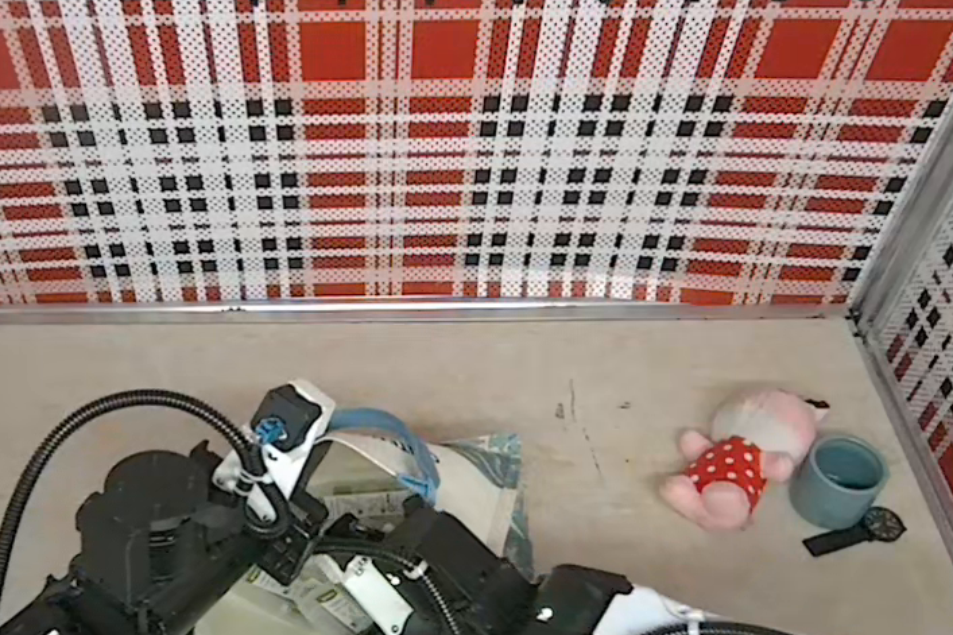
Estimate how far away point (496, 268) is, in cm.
126.9
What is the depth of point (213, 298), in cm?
128.7
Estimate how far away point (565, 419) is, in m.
1.129
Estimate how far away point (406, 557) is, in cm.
63.1
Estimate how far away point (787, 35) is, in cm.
99.8
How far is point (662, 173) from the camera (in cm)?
114.4
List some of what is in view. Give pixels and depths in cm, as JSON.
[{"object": "teal ceramic cup", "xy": [845, 475], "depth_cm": 103.3}, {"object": "pink plush toy", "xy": [748, 446], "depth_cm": 101.8}, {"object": "small black tool", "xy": [880, 522], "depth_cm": 103.2}]
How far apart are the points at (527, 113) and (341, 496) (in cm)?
47.6
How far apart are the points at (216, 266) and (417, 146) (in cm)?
30.9
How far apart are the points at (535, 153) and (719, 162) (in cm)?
21.0
